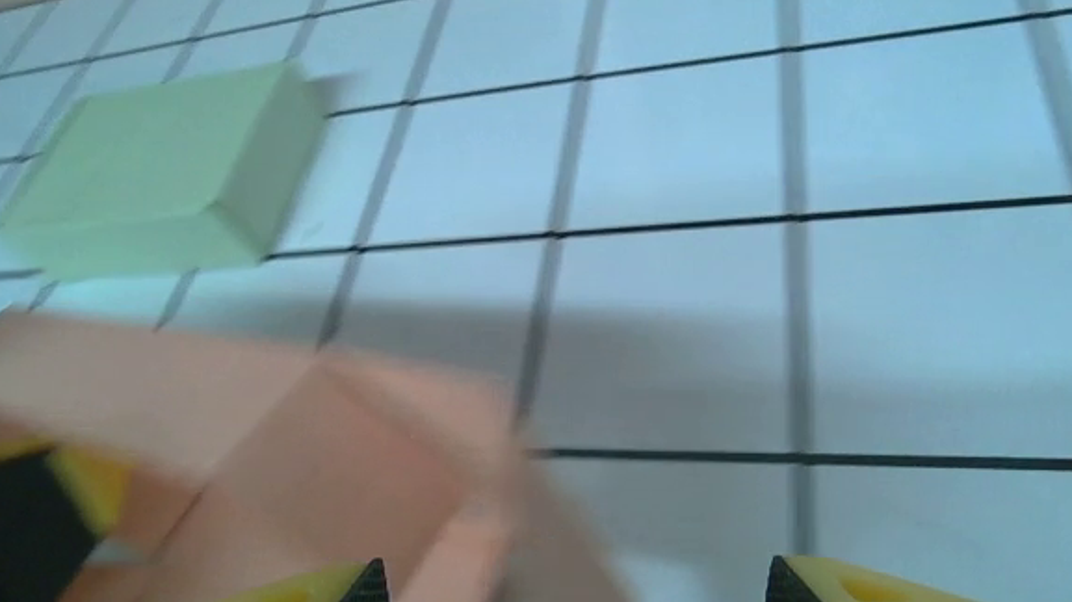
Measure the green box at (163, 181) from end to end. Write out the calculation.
Real size ≈ 16.4 cm
Opposite edges: (5, 209), (312, 155)
Size in pixels = sqrt((312 - 5)^2 + (209 - 155)^2) = 312 px
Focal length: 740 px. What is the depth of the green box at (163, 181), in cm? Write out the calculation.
Depth = focal length * real size / size in pixels = 740 * 16.4 / 312 = 38.9 cm
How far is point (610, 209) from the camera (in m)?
0.319
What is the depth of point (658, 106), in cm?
34.3
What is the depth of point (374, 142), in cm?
39.2
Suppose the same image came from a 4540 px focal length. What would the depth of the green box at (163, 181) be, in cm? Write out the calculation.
Depth = focal length * real size / size in pixels = 4540 * 16.4 / 312 = 238.6 cm
